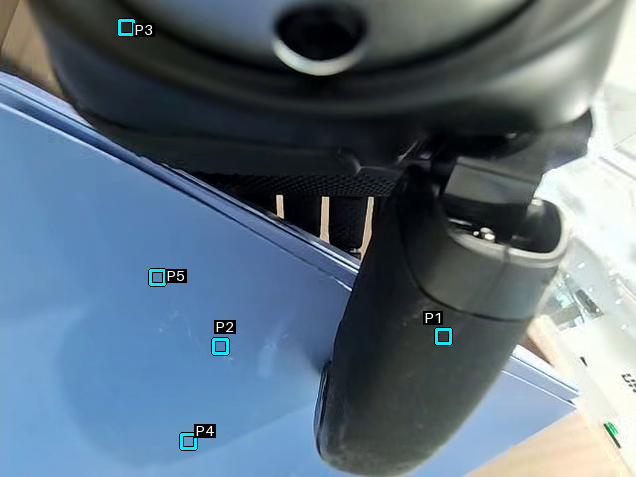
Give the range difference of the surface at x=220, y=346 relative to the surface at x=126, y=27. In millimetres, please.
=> 62 millimeters.
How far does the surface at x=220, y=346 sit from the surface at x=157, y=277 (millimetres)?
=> 31 millimeters.
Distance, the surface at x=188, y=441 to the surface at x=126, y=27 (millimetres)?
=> 147 millimeters.
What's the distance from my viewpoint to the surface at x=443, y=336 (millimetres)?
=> 62 millimeters.
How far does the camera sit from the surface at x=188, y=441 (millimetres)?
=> 129 millimeters.
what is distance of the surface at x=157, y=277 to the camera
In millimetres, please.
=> 89 millimeters.
